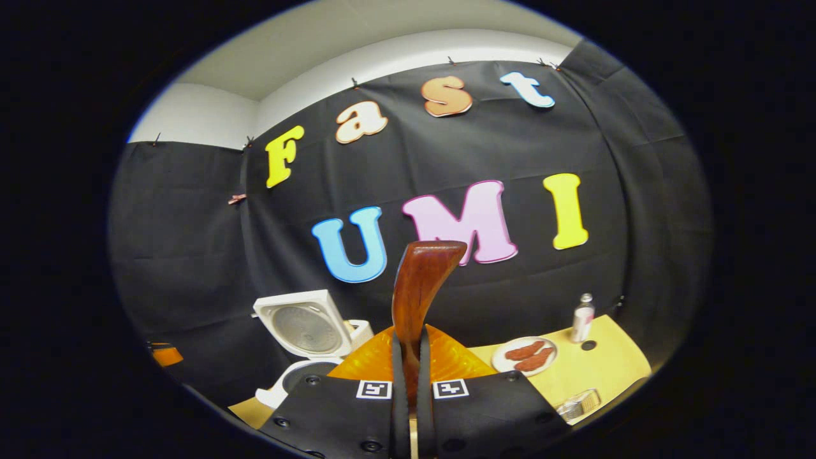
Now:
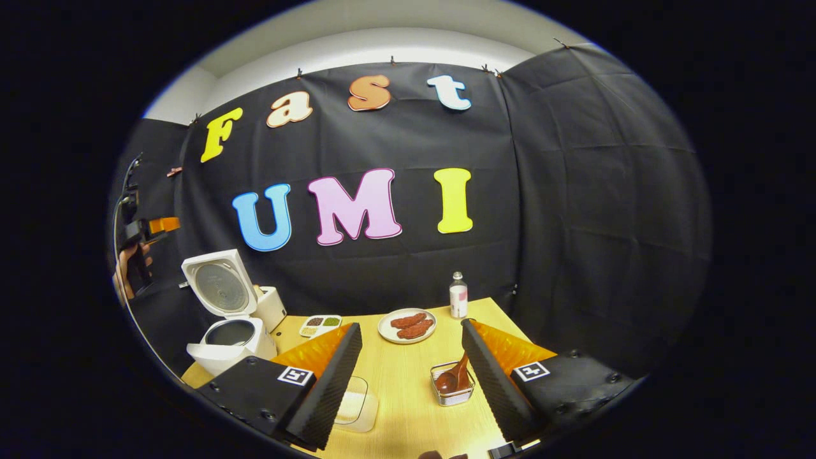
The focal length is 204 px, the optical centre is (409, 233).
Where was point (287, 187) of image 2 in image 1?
[376, 210]
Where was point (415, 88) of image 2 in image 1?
[492, 87]
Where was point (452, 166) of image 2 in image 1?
[559, 171]
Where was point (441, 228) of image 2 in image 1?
[557, 244]
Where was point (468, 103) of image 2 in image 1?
[550, 99]
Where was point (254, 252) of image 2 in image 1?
[342, 283]
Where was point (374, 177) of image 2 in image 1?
[480, 191]
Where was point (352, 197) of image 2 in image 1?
[457, 217]
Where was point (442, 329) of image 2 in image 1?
[561, 357]
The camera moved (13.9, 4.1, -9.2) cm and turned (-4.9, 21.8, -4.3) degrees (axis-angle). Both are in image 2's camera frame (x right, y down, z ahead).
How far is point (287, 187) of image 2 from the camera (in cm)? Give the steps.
Same point in image 1: (376, 210)
Lens distortion: too large to triangulate
Estimated depth ≈ 73.3 cm
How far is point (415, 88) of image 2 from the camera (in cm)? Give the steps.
Same point in image 1: (492, 87)
Lens distortion: too large to triangulate
Estimated depth ≈ 73.5 cm
